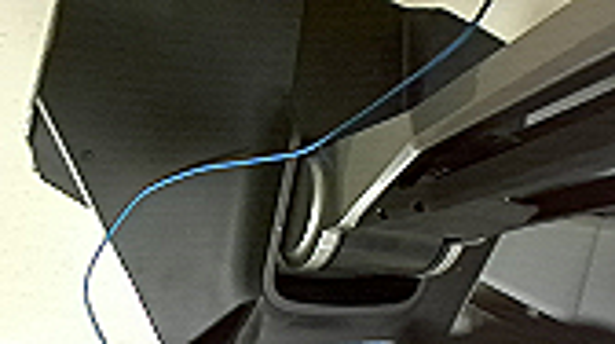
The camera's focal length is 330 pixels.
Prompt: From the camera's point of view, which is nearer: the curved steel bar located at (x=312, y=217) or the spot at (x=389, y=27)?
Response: The curved steel bar located at (x=312, y=217).

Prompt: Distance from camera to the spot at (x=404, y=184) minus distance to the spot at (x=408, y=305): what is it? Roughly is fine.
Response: -6in.

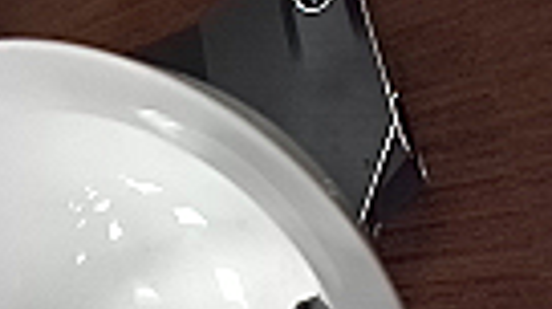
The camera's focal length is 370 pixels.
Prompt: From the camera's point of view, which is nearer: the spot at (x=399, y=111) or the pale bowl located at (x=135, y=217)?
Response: The pale bowl located at (x=135, y=217).

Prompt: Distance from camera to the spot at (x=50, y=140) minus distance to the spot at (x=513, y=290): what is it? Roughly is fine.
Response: -17in.

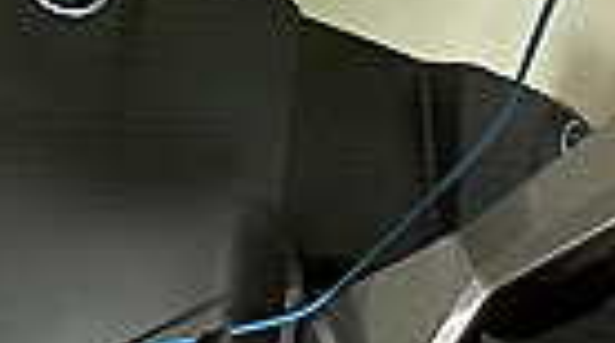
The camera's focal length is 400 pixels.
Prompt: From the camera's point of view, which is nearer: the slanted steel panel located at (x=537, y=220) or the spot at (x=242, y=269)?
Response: The slanted steel panel located at (x=537, y=220).

